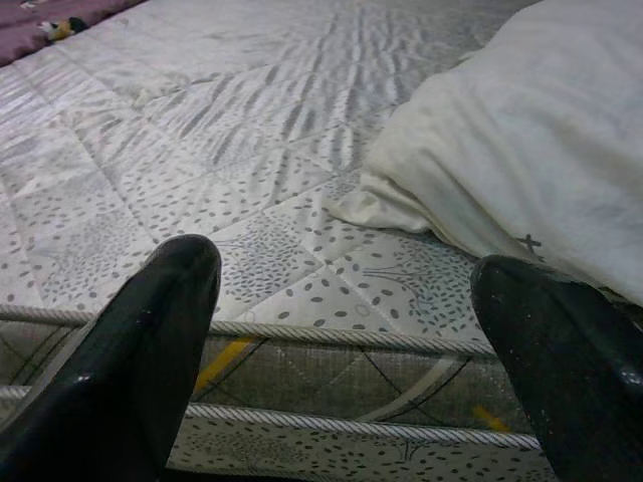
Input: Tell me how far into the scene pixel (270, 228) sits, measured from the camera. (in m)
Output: about 0.373 m
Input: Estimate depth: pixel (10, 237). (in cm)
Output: about 38.5 cm
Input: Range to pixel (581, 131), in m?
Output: about 0.245 m
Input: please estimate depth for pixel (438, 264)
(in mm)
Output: about 331 mm
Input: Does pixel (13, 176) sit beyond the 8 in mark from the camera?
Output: yes
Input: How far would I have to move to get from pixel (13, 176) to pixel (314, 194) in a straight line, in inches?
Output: about 14.3 in
